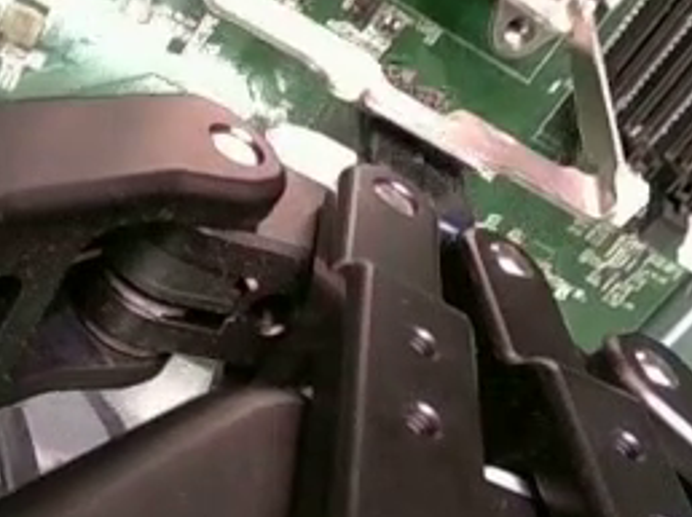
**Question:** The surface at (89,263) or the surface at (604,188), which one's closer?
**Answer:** the surface at (89,263)

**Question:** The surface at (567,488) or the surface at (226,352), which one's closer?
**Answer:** the surface at (567,488)

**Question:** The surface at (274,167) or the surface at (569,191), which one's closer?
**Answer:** the surface at (274,167)

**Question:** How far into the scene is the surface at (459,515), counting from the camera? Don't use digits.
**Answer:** eight centimetres

